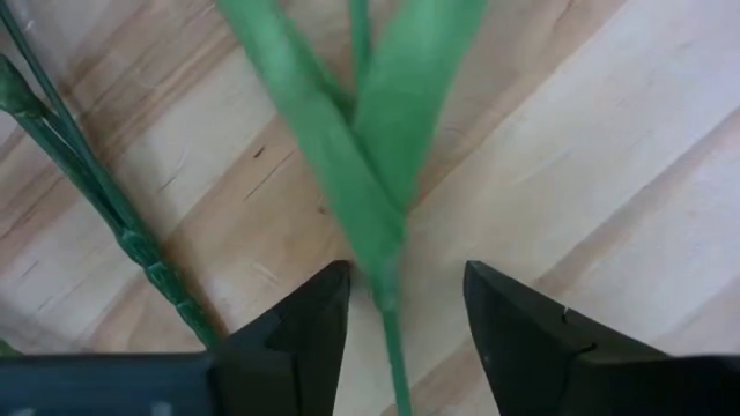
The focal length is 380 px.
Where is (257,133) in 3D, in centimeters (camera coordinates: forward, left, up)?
(11.4, 3.5, 2.4)

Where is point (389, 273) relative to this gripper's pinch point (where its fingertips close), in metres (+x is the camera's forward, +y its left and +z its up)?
(0.010, 0.005, 0.000)

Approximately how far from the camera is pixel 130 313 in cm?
13.1

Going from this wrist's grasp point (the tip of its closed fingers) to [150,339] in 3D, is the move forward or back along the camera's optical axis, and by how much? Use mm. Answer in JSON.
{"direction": "forward", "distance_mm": 25}

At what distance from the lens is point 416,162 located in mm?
110

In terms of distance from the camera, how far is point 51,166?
11.3 cm

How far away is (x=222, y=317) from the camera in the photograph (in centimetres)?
13.3

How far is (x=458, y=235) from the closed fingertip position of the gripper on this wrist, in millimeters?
23

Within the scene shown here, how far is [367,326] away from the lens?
12.7 centimetres

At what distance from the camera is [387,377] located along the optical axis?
0.440 feet

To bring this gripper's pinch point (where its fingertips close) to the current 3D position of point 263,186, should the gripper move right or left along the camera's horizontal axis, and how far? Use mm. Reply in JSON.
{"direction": "left", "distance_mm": 45}

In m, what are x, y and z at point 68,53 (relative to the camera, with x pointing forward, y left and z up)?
(0.105, 0.086, 0.045)

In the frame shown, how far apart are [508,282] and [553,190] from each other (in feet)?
0.149

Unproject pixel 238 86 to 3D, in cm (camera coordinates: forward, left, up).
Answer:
(11.0, 4.0, 3.7)

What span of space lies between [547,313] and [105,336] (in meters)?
0.145

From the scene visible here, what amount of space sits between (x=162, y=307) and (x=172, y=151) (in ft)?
0.184

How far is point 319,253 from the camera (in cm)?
12.6

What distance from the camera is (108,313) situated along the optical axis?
0.426 feet

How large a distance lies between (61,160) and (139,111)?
26mm

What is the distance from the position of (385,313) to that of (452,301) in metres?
0.023

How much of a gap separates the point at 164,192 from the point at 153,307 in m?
0.043

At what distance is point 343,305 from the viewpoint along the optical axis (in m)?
0.094
